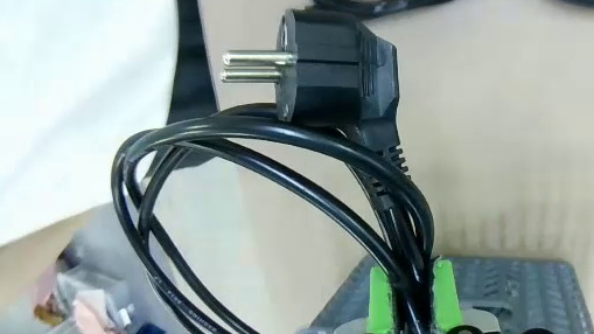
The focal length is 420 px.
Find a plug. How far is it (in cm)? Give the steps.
Position in the image: (332, 69)
Opposite edges: (309, 125), (353, 18)
Span in the image = √((353 - 309)² + (125 - 18)²) = 116 px
True span ≈ 3.4 cm
Distance = focal length × true span / span in the image = 420 × 3.4 / 116 = 12.3 cm
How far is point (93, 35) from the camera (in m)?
0.284
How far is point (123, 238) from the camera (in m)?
1.969
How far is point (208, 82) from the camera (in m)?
0.390
